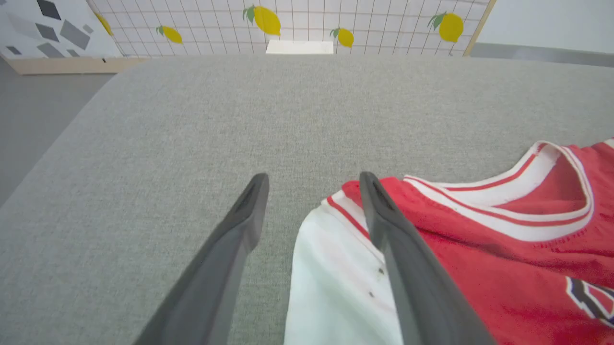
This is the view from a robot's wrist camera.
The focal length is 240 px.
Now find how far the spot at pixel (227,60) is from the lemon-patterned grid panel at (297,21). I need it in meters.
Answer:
0.520
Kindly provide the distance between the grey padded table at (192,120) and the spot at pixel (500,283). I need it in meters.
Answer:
0.279
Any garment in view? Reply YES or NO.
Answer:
YES
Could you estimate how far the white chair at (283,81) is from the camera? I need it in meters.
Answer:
not in this picture
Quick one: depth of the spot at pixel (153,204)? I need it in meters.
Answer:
0.183
